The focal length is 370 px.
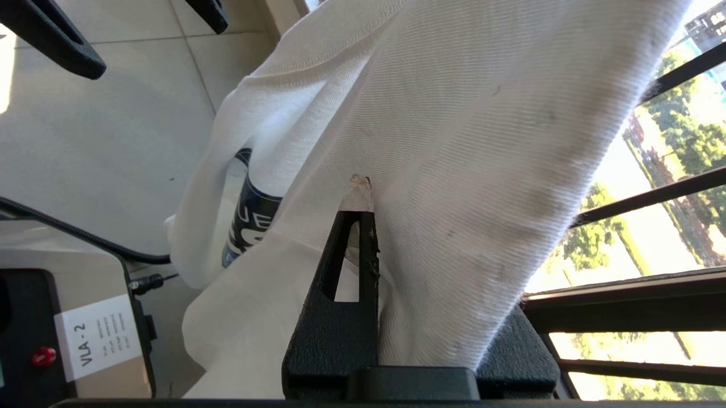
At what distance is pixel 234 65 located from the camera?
3.474ft

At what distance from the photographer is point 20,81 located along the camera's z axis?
31.35 inches

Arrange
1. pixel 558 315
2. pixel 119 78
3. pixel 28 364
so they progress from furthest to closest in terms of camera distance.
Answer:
pixel 119 78 > pixel 558 315 > pixel 28 364

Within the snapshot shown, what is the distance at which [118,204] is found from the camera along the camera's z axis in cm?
80.4

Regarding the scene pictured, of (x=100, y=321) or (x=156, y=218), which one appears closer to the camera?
(x=100, y=321)

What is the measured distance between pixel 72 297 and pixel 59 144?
44.3 cm

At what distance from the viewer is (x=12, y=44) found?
0.814 metres

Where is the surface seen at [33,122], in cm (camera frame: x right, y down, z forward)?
(-72.7, -19.3, 78.2)

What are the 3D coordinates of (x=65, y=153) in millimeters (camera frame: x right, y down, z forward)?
(-664, -126, 790)

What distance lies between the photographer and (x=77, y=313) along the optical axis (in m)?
0.534

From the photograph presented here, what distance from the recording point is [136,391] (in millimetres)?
536

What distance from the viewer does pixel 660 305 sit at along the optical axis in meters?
0.539

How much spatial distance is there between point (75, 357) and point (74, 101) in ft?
2.029

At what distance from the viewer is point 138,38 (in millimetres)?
950

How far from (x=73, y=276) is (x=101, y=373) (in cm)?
15.0

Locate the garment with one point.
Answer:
[453, 141]

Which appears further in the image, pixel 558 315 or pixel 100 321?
pixel 558 315

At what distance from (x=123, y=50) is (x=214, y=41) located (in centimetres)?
23.6
